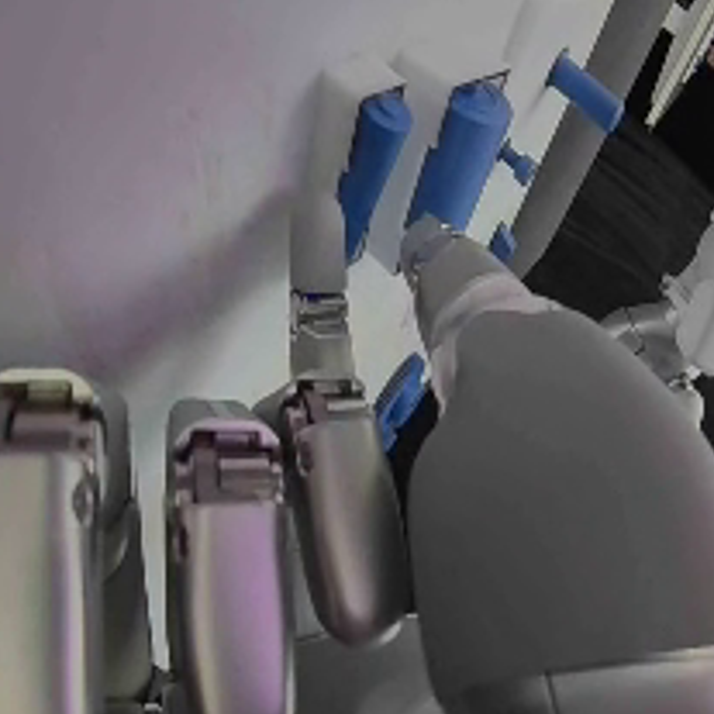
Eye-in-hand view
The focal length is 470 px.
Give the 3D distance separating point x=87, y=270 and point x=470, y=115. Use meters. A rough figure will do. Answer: 0.11 m
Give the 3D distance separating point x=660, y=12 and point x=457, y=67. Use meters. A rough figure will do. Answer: 0.51 m
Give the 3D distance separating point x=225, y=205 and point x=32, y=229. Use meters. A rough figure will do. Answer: 0.05 m
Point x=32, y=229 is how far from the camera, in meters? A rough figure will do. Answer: 0.07 m
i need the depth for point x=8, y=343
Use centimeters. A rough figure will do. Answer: 8 cm
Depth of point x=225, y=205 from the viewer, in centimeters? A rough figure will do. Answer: 12 cm
